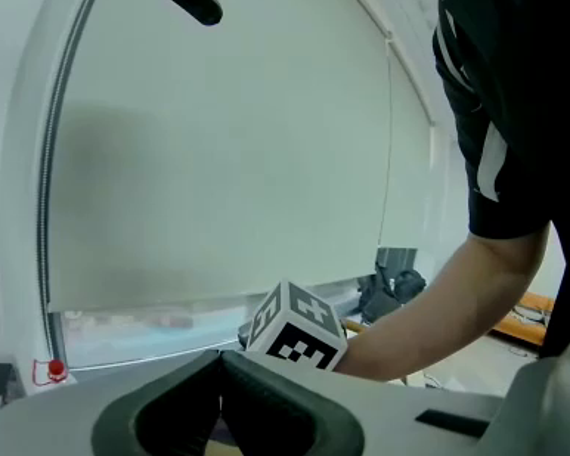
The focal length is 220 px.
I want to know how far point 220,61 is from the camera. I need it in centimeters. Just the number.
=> 55
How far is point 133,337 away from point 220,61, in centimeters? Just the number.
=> 110
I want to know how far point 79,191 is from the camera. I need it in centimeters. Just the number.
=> 33
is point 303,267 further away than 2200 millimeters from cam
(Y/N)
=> N.
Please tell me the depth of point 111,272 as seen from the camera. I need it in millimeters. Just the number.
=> 400
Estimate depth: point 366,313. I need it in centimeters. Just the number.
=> 150
